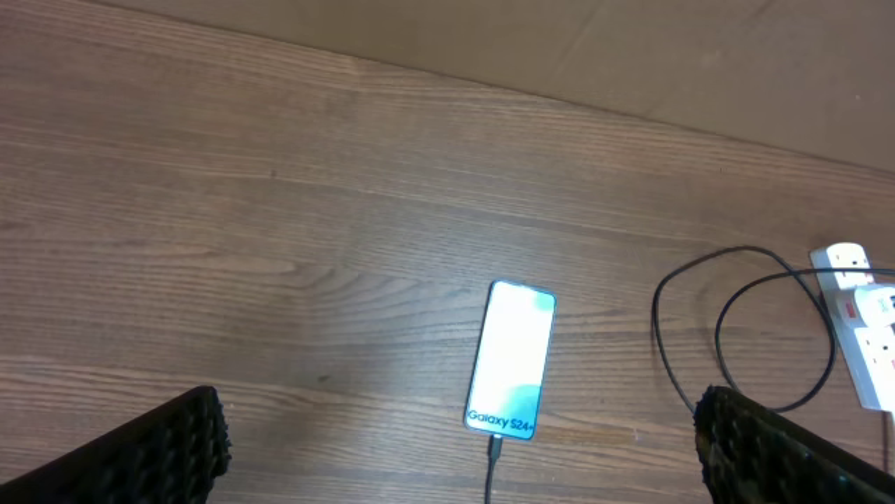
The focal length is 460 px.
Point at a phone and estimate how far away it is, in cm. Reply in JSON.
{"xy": [518, 328], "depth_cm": 49.4}
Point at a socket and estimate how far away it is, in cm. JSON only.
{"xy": [864, 342], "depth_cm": 55.6}
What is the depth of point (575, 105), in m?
0.58
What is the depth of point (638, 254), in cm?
55.1
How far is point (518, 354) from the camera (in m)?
0.49
